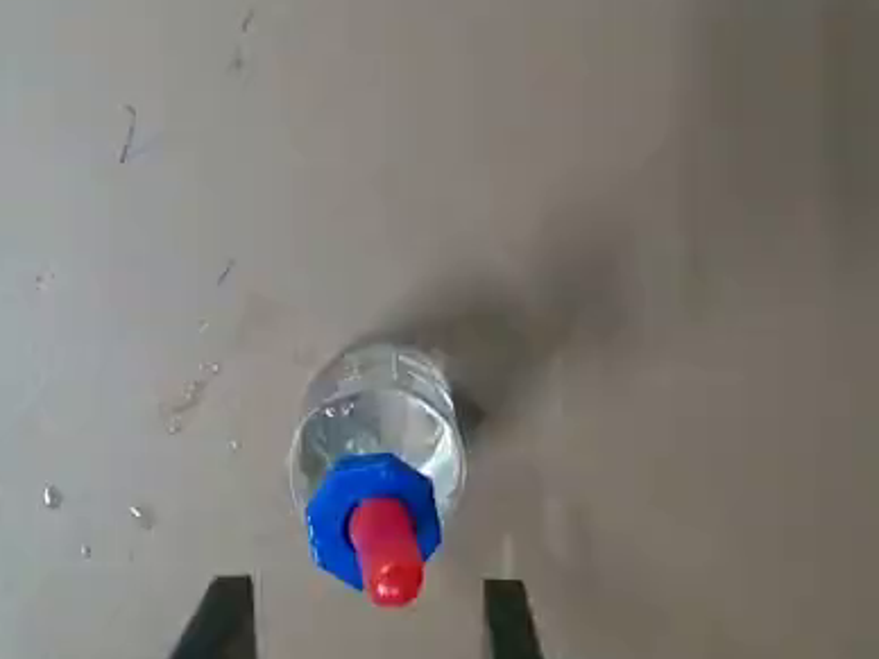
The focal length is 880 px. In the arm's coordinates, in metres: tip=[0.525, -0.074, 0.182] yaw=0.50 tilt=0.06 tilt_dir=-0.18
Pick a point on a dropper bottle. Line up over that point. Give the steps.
Dropper bottle: pixel (377, 472)
Where the gripper would land: (373, 478)
Gap right in the picture ~ 0.000 m
Gap up in the picture ~ 0.001 m
Picture right, in the arm's axes = (cos(yaw), sin(yaw)) = (cos(0.50), sin(0.50)) = (0.878, 0.479)
Picture up, in the arm's axes = (-sin(yaw), cos(yaw)) = (-0.479, 0.878)
Move = gap right * picture right + gap up * picture up = 0.000 * (0.878, 0.479) + 0.001 * (-0.479, 0.878) = (0.000, 0.001) m
Goal = tip + move = (0.525, -0.074) + (0.000, 0.001) = (0.525, -0.073) m
Distance to move = sqrt(0.000**2 + 0.001**2) = 0.001 m
Lined up before the move (within 0.02 m)? 0.001 < 0.02, so yes
